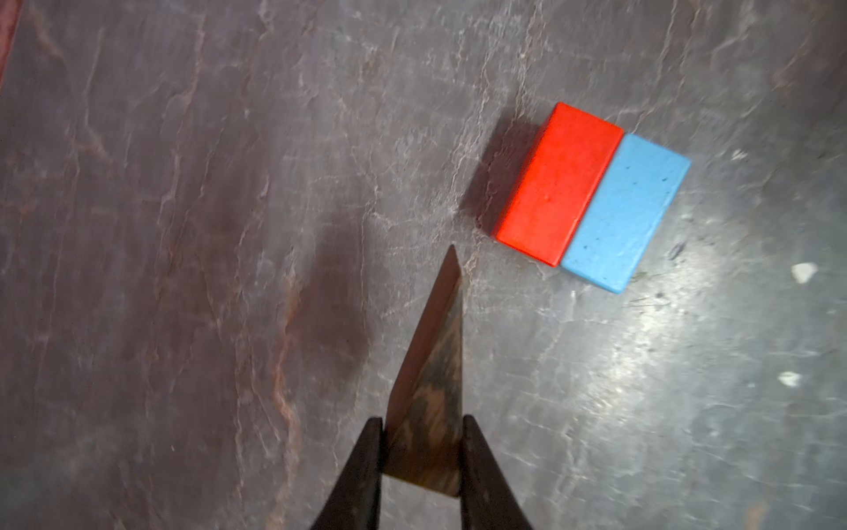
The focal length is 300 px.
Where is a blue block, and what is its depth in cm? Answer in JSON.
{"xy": [645, 173], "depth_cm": 12.1}
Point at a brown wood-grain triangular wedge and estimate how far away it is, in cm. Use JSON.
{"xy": [425, 402], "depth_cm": 7.8}
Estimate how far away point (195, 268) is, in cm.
19.0
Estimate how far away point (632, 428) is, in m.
0.16
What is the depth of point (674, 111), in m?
0.14
